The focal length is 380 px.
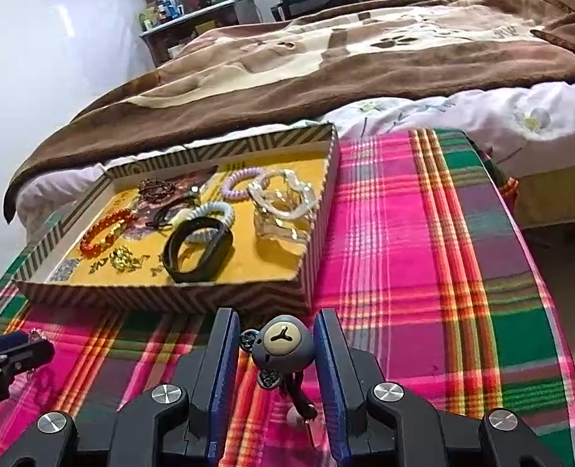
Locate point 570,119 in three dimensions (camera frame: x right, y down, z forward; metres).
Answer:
(0.466, -0.182, 0.477)

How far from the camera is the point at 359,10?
1.574 metres

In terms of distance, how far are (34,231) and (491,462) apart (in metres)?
0.988

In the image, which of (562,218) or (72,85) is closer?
(562,218)

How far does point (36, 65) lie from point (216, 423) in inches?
78.90

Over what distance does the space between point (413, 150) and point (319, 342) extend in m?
0.314

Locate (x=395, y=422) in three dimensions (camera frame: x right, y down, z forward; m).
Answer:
(0.023, 0.040, 0.072)

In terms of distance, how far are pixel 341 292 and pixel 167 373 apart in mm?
131

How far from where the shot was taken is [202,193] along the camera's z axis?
41.2 cm

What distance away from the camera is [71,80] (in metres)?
1.668

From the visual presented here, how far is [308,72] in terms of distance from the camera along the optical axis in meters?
0.861

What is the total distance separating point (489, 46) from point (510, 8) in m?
0.640

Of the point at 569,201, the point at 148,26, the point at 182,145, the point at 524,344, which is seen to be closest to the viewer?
the point at 524,344

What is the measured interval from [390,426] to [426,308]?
16.2 cm

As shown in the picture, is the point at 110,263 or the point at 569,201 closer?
the point at 110,263

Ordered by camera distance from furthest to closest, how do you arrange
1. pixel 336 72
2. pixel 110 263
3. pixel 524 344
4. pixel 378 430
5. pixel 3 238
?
pixel 3 238 → pixel 336 72 → pixel 110 263 → pixel 524 344 → pixel 378 430

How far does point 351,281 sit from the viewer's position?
0.850 feet

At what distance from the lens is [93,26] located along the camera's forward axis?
1.800 m

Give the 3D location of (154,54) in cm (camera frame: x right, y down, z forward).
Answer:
(-93.2, -126.4, 236.5)

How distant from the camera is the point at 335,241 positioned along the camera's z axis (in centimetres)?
29.8

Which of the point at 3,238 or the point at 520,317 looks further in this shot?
the point at 3,238

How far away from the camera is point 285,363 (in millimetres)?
108

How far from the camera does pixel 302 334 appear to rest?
0.113 meters
